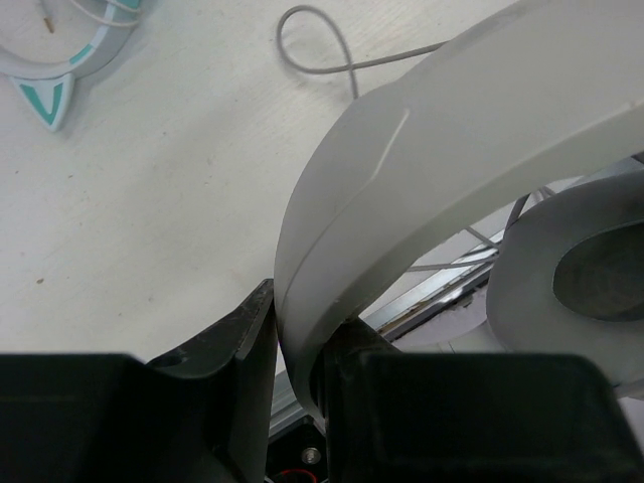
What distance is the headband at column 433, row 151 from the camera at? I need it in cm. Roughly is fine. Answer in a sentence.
The photo places the headband at column 433, row 151 at a depth of 8cm.
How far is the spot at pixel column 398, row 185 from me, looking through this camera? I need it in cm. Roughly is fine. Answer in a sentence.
The depth of the spot at pixel column 398, row 185 is 8cm.
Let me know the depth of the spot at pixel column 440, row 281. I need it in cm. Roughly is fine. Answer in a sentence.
In camera coordinates, the spot at pixel column 440, row 281 has a depth of 38cm.
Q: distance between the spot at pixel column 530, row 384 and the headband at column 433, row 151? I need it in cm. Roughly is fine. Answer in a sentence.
Going straight from the spot at pixel column 530, row 384 to the headband at column 433, row 151 covers 6cm.
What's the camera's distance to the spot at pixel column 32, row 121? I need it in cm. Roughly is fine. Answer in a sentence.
Measured from the camera, the spot at pixel column 32, row 121 is 34cm away.
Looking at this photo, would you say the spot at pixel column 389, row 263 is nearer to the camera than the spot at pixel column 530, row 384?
No.
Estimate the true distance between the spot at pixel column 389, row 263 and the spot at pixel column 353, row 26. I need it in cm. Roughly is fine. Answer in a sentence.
In the real scene, the spot at pixel column 389, row 263 and the spot at pixel column 353, row 26 are separated by 31cm, point to point.
